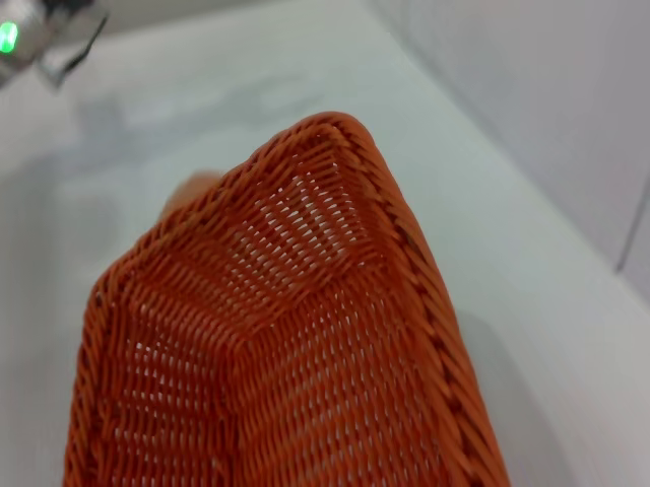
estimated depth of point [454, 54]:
587 mm
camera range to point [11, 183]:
637 mm
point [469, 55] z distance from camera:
558 mm
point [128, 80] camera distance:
737 mm
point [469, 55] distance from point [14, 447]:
485 mm
